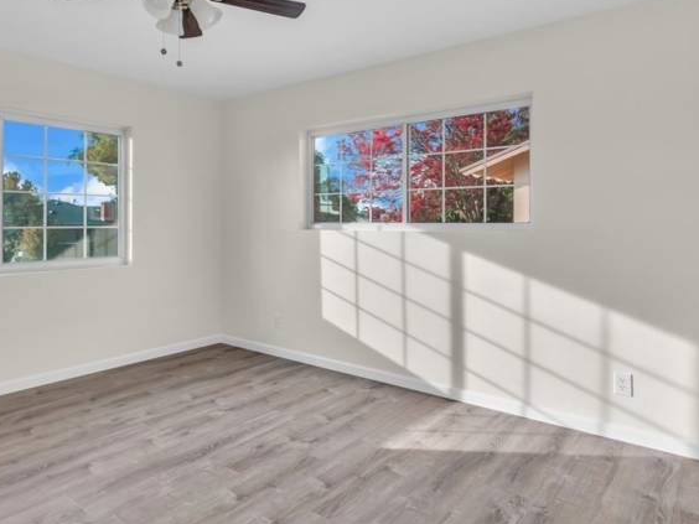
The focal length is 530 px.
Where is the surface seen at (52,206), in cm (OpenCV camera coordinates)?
(-239, -45, 416)

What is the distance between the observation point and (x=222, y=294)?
540cm

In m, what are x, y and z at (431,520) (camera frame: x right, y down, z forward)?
(0.34, 1.09, 2.26)

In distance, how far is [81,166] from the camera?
435 cm

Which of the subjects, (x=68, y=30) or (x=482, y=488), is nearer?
(x=482, y=488)

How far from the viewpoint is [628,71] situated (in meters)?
3.05

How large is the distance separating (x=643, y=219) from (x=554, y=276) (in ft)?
1.91

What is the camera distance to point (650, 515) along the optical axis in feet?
7.62

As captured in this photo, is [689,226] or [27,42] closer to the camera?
[689,226]

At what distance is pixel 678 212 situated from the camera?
115 inches

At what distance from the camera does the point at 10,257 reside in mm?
3902

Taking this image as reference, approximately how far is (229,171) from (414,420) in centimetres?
313

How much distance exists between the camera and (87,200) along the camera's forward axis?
4.39m

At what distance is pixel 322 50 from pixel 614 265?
2.38 meters

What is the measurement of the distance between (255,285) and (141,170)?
58.3 inches

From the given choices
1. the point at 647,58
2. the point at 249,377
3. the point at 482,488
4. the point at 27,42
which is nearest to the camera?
the point at 482,488

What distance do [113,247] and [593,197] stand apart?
380 cm

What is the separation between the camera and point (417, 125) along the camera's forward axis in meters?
4.06

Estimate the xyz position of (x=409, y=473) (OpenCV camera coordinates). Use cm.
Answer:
(30, 106, 267)

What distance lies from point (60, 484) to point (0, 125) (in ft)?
8.91

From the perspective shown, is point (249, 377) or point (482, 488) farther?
point (249, 377)

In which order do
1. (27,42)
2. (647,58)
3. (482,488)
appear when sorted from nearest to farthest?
(482,488) < (647,58) < (27,42)

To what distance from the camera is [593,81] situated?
317cm
